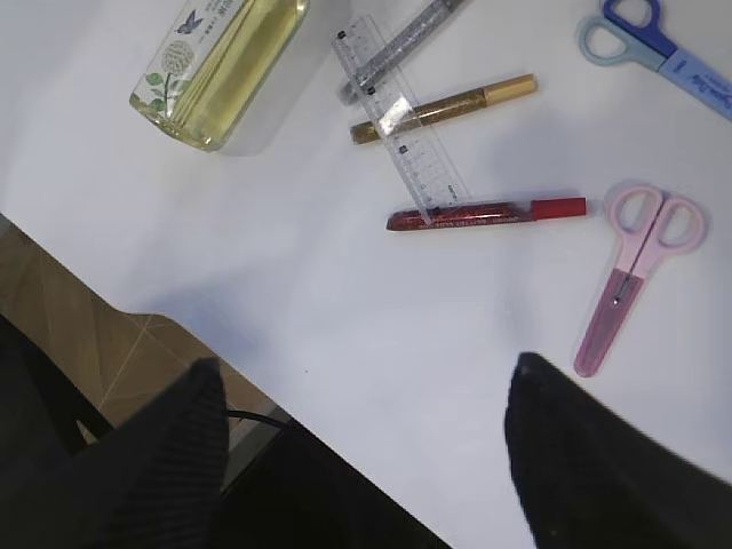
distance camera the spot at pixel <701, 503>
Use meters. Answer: Around 0.067 m
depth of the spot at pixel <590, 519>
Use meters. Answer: Around 0.081 m
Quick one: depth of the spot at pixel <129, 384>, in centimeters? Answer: Around 138.1 cm
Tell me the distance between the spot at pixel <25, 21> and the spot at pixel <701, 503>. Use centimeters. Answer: Around 66.7 cm
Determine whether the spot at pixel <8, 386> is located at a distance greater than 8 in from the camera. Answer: Yep
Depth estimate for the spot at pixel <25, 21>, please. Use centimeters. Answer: Around 55.4 cm
